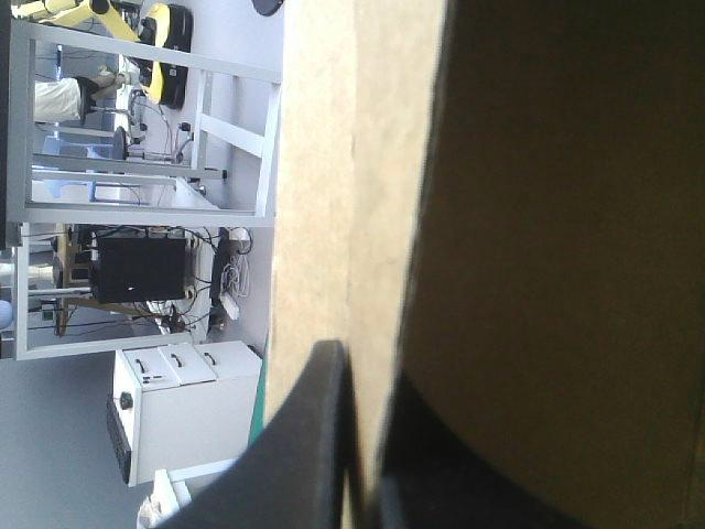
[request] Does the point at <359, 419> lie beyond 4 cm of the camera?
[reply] Yes.
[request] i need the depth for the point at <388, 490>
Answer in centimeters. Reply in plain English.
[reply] About 6.6 cm from the camera.
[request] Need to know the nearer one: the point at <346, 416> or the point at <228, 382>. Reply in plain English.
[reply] The point at <346, 416> is in front.
